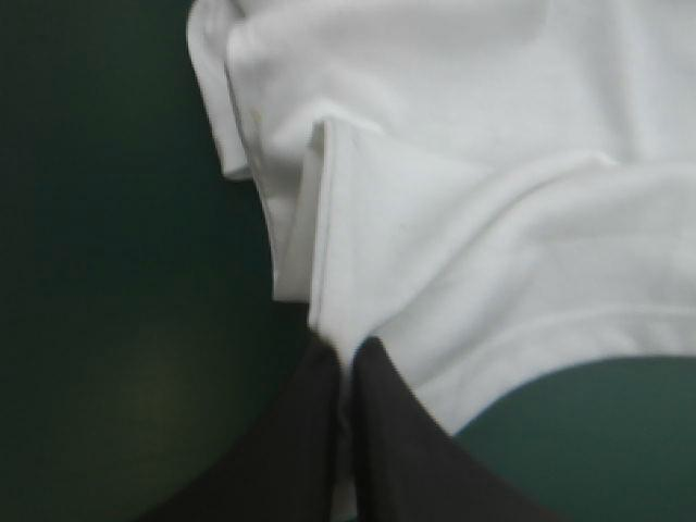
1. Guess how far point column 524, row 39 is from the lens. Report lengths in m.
Maybe 0.212 metres.
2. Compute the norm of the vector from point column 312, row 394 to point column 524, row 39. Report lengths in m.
Straight line: 0.177 metres.
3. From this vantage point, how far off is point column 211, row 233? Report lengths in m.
Somewhere near 0.230 metres.
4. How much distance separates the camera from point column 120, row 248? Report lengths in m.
Approximately 0.235 metres.
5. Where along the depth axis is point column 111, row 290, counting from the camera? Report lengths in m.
It's 0.234 metres away.
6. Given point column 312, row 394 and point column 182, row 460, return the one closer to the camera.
It looks like point column 312, row 394 is nearer.
